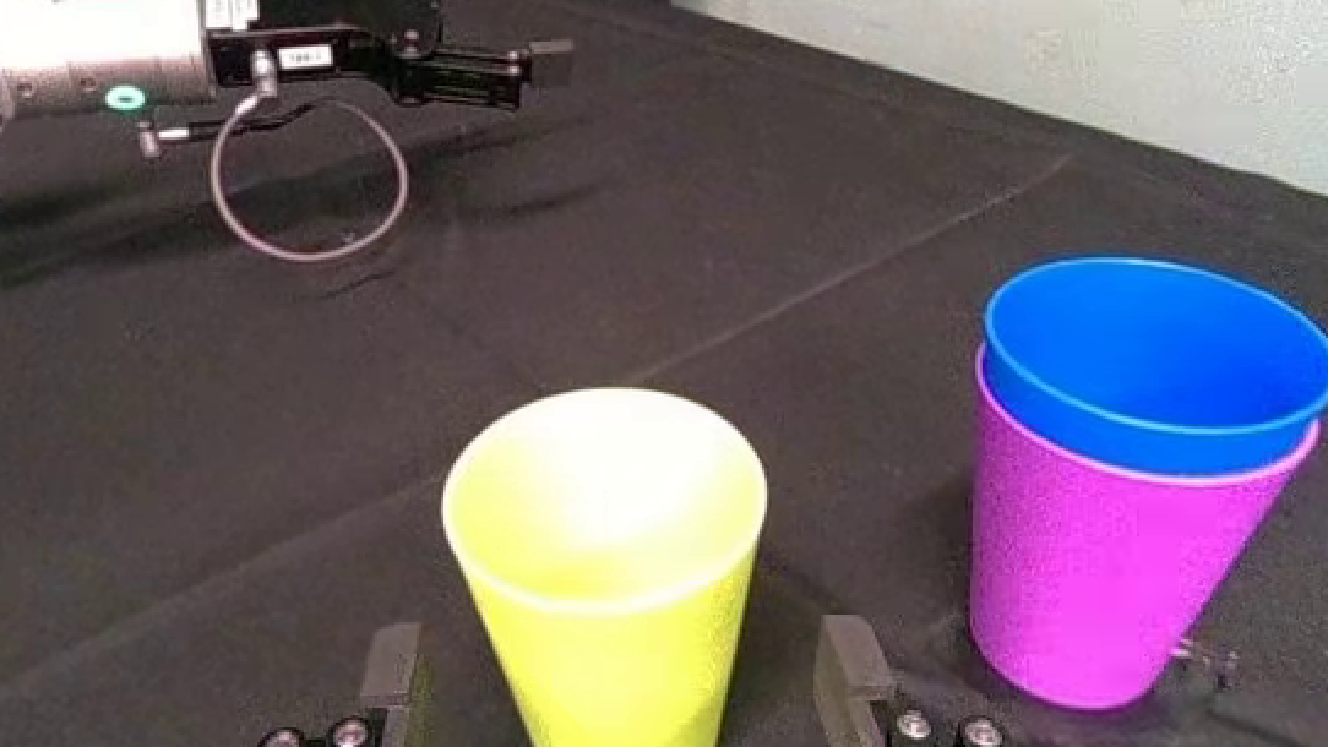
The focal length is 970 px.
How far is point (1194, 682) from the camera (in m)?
0.23
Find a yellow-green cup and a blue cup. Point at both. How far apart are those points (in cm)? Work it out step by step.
Yellow-green cup: pixel (603, 510), depth: about 22.3 cm
Blue cup: pixel (1157, 366), depth: about 22.7 cm
Offset in the image plane: about 13.6 cm
Depth offset = 22.7 - 22.3 = 0.4 cm
Distance = sqrt(offset in the image plane^2 + depth offset^2) = sqrt(13.6^2 + 0.4^2) = 13.6 cm
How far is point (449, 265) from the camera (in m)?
0.44
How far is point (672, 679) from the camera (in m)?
0.18
